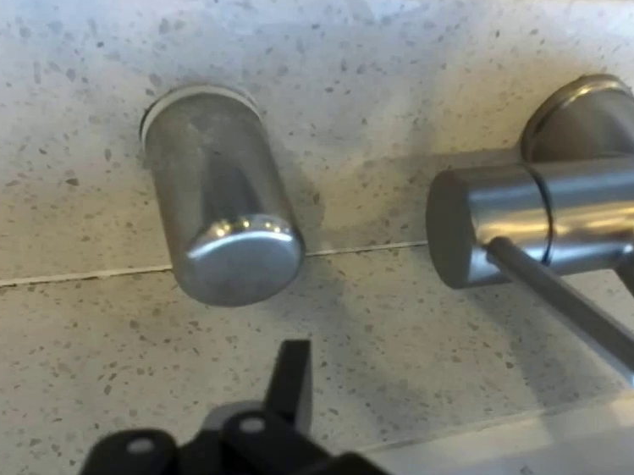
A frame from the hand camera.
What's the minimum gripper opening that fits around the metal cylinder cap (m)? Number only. 0.040
